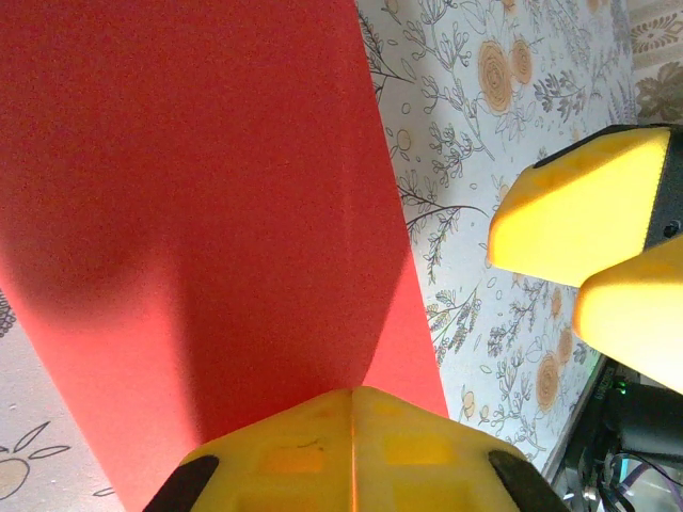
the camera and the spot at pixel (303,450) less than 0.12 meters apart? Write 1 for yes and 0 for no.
1
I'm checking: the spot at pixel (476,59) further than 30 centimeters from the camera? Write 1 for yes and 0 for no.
0
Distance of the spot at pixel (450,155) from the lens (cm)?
About 20 centimeters from the camera.
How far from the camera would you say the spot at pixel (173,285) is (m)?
I'd say 0.11 meters.
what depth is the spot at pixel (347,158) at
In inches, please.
I'd say 6 inches.
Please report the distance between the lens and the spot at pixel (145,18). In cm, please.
About 10 centimeters from the camera.
